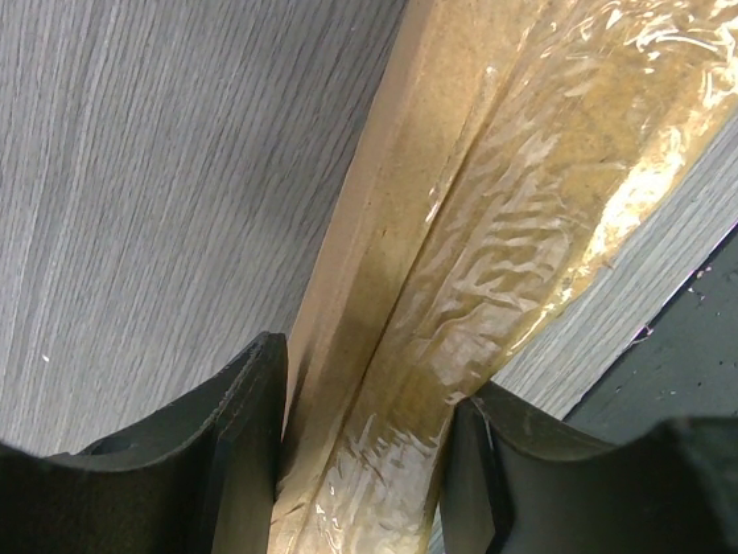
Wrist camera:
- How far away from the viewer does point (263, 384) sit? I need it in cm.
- approx. 10.4 centimetres
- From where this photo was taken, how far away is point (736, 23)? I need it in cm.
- approx. 7.7 centimetres
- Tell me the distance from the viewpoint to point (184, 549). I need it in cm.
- approx. 6.7 centimetres
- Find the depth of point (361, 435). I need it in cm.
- approx. 10.9 centimetres
